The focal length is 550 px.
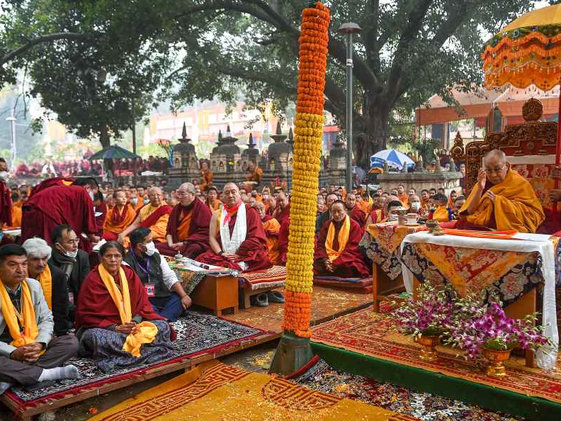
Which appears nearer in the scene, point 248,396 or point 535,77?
point 248,396

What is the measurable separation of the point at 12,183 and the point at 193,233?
28134 mm

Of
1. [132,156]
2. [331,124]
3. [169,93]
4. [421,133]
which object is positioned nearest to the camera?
[132,156]

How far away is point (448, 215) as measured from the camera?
7.42 metres

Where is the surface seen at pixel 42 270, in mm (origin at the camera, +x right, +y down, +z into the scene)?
(-2211, 555, 5135)

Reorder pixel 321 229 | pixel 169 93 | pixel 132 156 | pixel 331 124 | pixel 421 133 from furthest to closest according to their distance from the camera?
1. pixel 331 124
2. pixel 421 133
3. pixel 169 93
4. pixel 132 156
5. pixel 321 229

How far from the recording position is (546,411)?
383cm

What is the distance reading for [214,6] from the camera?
69.3 ft

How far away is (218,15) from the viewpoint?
2445 cm

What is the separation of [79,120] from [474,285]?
74.1ft

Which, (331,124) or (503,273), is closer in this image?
(503,273)

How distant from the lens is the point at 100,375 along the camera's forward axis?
15.1ft

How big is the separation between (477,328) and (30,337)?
3.63 metres

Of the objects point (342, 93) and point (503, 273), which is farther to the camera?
point (342, 93)

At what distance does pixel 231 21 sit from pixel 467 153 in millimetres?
24942

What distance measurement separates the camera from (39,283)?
482 centimetres

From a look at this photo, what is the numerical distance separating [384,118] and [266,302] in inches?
631

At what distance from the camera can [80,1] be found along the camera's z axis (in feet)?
67.0

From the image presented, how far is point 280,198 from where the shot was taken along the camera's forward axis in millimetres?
9828

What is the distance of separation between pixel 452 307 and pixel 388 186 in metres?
13.3

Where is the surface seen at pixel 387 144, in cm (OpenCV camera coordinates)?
(607, -371, 3136)

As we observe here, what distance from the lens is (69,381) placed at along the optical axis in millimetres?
4464

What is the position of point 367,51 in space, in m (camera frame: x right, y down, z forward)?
(3.45, -6.26, 21.84)
